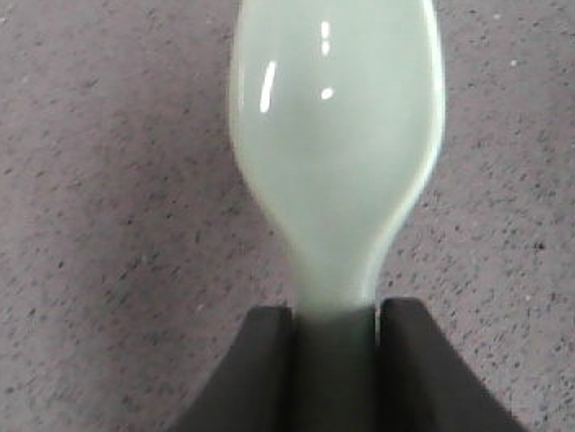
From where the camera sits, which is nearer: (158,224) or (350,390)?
(350,390)

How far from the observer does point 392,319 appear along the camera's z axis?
11.0 centimetres

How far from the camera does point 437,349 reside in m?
0.10

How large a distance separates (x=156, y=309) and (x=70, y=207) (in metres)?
0.07

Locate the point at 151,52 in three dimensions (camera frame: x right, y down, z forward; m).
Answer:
(-0.078, -0.094, 0.464)

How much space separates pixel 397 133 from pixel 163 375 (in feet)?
0.95

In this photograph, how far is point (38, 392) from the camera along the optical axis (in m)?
0.39

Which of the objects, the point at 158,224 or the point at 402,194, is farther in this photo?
the point at 158,224

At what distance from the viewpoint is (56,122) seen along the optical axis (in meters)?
0.45

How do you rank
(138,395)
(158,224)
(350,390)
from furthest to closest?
(158,224)
(138,395)
(350,390)

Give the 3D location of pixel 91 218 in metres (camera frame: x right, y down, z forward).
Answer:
(-0.101, 0.001, 0.426)

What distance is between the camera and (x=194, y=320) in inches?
15.83

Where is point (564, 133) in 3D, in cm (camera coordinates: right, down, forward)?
(15.2, -4.5, 43.5)

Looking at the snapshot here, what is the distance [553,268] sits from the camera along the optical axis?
405mm

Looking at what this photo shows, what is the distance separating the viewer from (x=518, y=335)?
0.39 m

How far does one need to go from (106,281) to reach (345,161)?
12.02 inches

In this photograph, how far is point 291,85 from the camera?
129mm

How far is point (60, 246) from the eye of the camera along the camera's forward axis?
1.379ft

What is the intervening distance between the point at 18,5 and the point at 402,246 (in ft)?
0.88

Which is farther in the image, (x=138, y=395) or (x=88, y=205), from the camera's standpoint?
(x=88, y=205)

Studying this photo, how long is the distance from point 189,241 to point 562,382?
0.20m

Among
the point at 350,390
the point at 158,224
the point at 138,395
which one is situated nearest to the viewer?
the point at 350,390

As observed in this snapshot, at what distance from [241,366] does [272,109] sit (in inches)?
1.83
